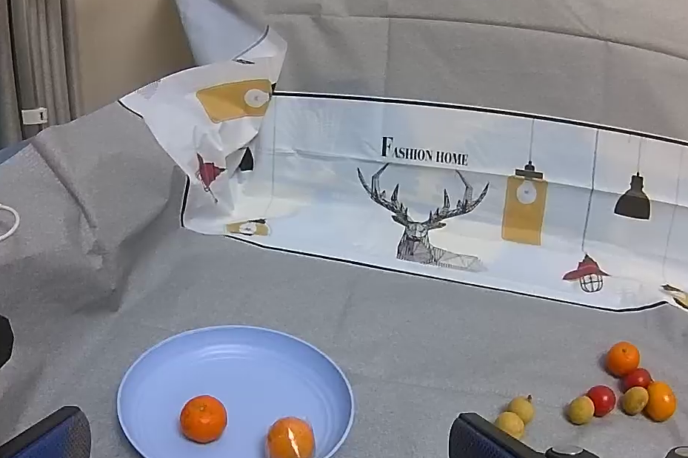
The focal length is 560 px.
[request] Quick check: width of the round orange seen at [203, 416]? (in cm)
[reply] Just about 3.7 centimetres.
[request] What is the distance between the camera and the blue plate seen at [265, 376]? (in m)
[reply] Around 0.499 metres.
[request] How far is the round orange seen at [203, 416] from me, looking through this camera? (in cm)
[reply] The depth is 42.6 centimetres.
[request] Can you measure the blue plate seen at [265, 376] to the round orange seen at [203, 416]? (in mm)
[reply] Estimated: 90 millimetres.
